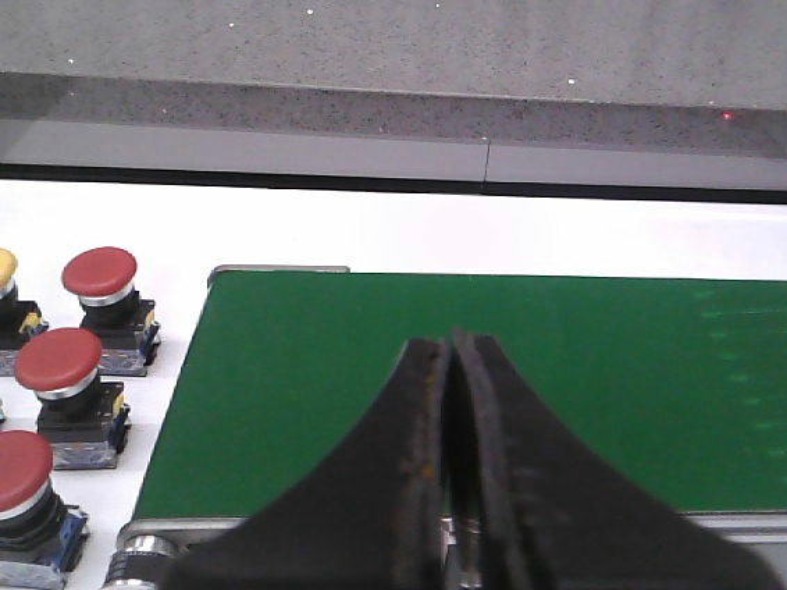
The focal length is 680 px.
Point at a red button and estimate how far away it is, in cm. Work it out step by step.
Location: (25, 454)
Opposite edges: (26, 432), (26, 501)
Span in pixels = 501 - 432 = 69 px
True span ~ 3.0 cm
Distance from the camera = focal length * true span / span in pixels = 680 * 3.0 / 69 = 29.6 cm
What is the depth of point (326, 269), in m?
0.401
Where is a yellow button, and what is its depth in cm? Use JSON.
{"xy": [7, 259], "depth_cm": 38.5}
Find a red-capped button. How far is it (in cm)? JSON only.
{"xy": [98, 273], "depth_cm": 38.0}
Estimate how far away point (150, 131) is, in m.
0.552
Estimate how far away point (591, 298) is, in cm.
39.7
